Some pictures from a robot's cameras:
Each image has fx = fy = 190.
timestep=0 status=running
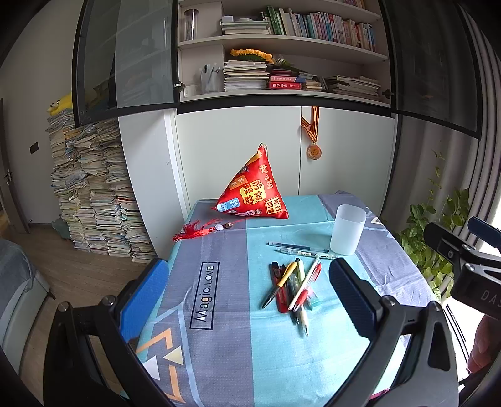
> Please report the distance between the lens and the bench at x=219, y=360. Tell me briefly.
Looks like 212mm.
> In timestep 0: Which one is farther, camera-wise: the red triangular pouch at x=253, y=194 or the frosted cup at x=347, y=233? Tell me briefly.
The red triangular pouch is deeper.
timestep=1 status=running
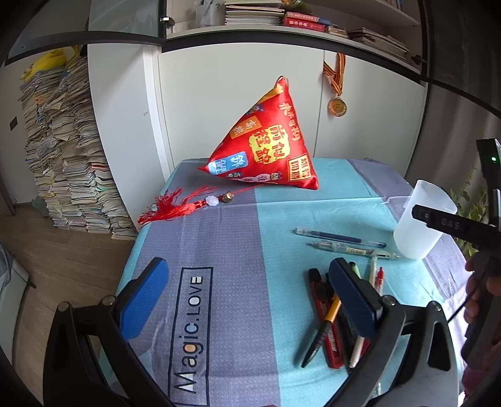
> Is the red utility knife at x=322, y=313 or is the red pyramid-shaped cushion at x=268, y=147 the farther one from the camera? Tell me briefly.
The red pyramid-shaped cushion sits farther back.
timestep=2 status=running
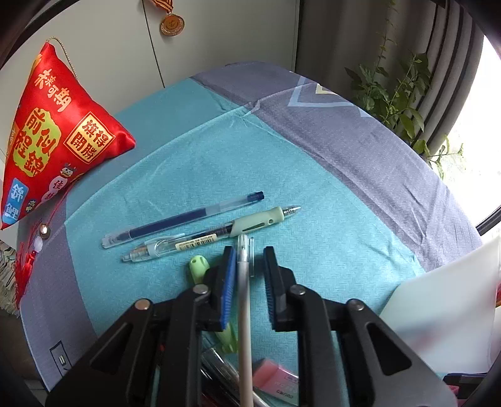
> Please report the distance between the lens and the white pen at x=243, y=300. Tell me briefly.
It's about 105mm away.
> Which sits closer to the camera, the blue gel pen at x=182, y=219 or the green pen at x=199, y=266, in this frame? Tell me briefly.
I'd say the green pen.
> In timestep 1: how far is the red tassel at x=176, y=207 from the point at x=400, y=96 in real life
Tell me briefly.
Approximately 856mm.
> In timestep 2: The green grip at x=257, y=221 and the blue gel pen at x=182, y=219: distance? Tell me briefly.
56mm
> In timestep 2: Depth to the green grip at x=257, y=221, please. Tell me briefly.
Estimated at 130mm.
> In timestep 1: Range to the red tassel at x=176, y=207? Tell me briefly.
294mm or so.
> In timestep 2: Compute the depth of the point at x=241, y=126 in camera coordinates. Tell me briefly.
Looks like 196mm.
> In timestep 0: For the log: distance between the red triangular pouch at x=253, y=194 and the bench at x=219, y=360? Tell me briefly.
Just about 381mm.
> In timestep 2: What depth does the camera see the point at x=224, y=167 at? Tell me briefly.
167mm from the camera.
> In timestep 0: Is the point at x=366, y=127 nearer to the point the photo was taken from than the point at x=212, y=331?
No
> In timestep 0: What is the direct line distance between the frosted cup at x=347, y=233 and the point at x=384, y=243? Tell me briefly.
I get 158mm.
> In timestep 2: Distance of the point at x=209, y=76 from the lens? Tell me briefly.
It's 280mm away.
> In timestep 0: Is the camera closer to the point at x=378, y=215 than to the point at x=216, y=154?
No
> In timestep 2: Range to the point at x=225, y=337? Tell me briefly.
It's 92mm away.
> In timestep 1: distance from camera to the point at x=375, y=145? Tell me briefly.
Close to 638mm.
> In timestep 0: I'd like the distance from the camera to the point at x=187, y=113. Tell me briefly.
Approximately 702mm.
